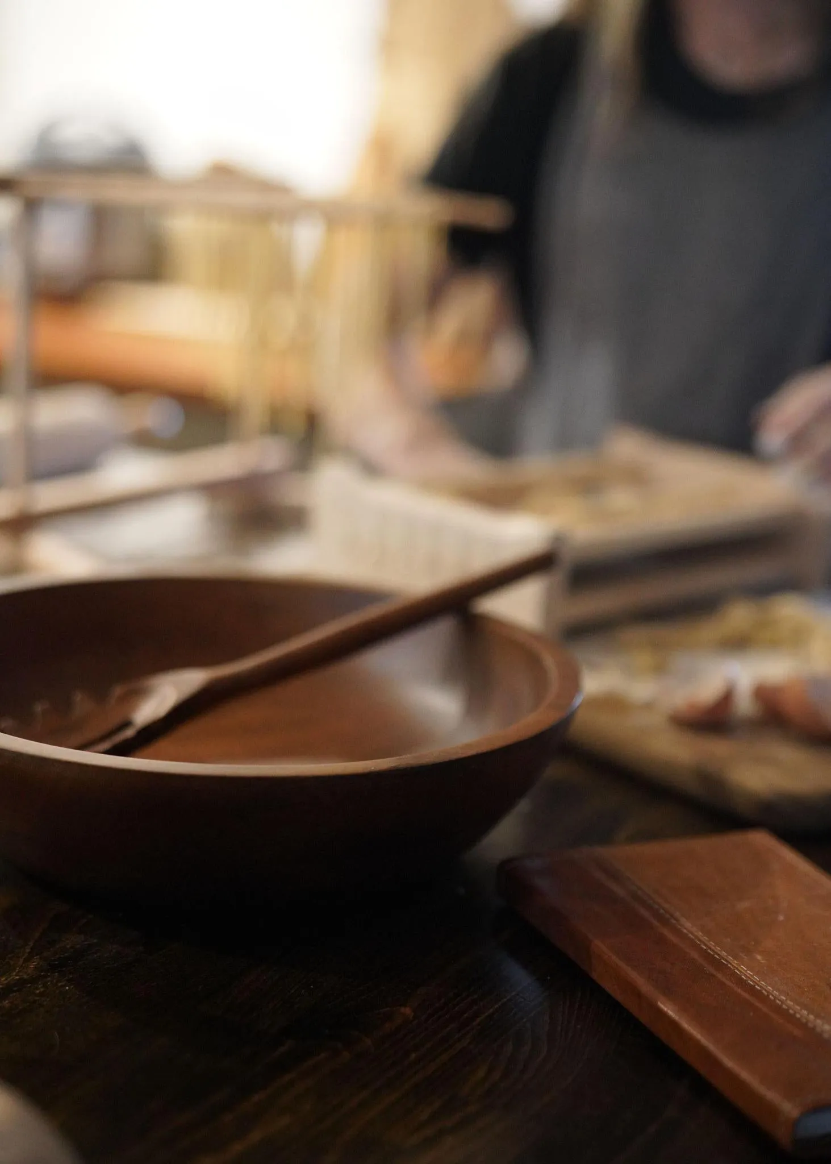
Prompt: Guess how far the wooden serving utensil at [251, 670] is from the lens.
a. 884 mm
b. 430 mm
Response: a. 884 mm

